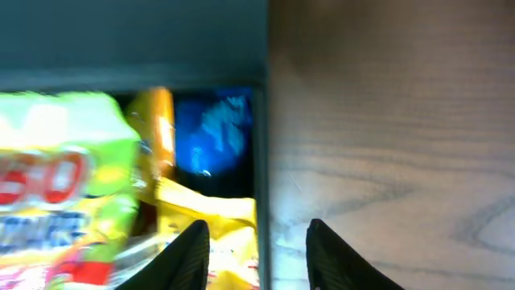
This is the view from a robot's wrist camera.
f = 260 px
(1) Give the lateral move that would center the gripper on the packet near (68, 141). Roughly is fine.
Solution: My estimate is 0.09 m to the left.
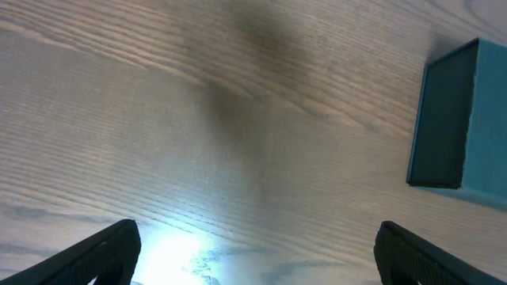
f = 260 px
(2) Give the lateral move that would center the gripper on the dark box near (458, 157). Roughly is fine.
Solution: My estimate is 0.23 m to the right.
